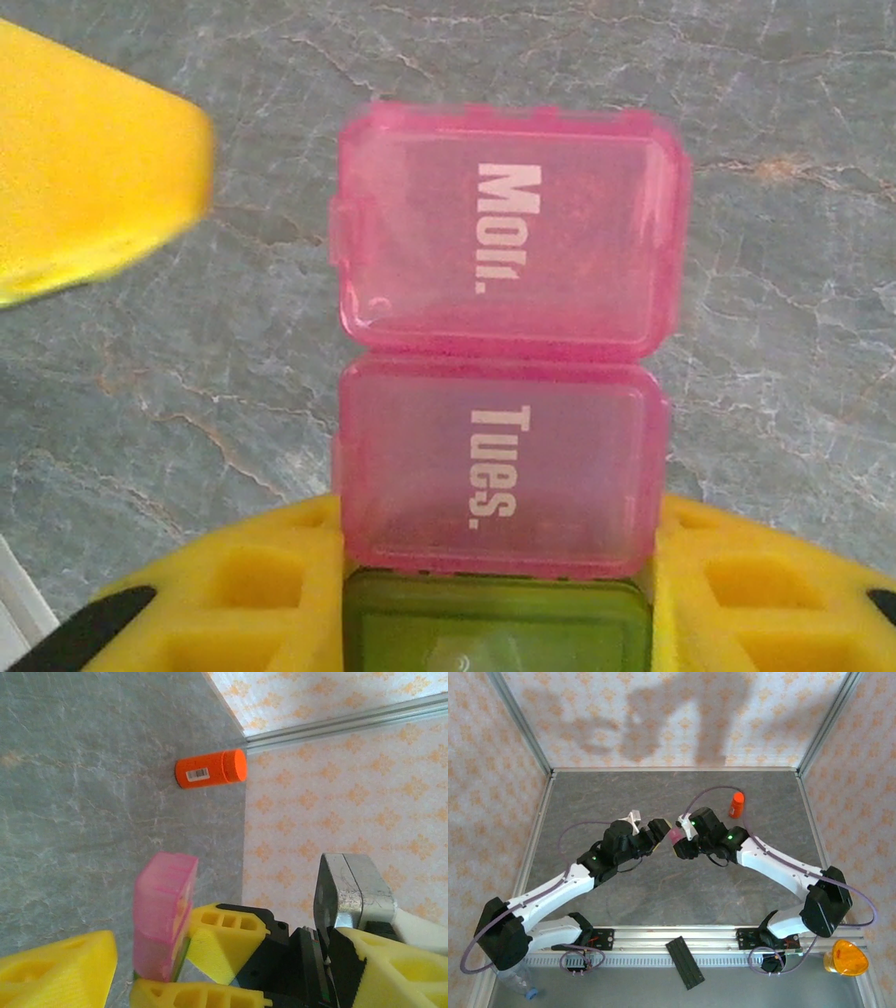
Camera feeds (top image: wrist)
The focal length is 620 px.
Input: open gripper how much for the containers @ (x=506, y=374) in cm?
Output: 2.6 centimetres.
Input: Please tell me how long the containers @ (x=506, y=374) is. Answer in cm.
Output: 4.0 centimetres.
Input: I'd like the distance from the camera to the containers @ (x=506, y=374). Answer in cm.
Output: 7.1 centimetres.
